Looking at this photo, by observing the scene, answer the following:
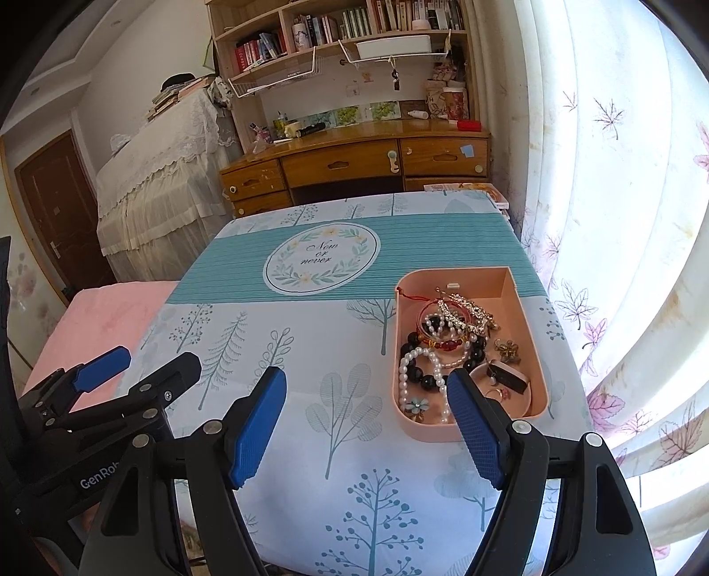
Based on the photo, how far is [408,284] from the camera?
0.300 meters

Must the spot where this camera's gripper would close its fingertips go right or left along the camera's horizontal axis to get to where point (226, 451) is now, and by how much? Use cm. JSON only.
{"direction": "left", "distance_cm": 4.3}

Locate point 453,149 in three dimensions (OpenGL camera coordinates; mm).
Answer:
(323, 574, -846)

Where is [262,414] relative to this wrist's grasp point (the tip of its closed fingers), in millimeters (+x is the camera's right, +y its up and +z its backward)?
(-39, -3, 41)

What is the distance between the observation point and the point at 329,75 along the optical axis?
1.086m

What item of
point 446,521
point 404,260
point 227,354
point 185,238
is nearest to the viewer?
point 446,521

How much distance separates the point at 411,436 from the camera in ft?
0.698

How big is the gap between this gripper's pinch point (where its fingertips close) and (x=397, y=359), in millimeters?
111

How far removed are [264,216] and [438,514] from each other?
68.7 cm

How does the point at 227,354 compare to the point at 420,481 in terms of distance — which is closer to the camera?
the point at 420,481

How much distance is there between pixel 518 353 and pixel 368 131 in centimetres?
108.0

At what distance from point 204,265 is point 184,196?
0.882m

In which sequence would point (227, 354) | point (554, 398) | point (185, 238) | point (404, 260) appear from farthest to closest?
point (185, 238), point (404, 260), point (227, 354), point (554, 398)

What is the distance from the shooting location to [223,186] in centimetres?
109.7

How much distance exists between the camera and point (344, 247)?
17.75 inches

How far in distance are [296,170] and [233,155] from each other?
20.41 inches

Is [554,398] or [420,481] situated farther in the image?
[554,398]

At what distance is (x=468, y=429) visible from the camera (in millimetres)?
88

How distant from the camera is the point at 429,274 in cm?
29.9

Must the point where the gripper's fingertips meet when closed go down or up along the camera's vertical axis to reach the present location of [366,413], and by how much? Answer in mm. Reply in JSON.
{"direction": "down", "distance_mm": 66}

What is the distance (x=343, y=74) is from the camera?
1.077m

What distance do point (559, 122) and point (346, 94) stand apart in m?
1.245

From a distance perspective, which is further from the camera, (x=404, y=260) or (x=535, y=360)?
(x=404, y=260)

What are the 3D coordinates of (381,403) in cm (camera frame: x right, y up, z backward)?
(1.4, -9.4, -24.7)

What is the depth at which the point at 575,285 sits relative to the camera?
1.324ft

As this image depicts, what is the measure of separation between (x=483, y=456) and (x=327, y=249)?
0.425 metres

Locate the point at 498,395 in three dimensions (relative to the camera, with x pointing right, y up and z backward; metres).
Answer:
(0.125, -0.085, -0.224)
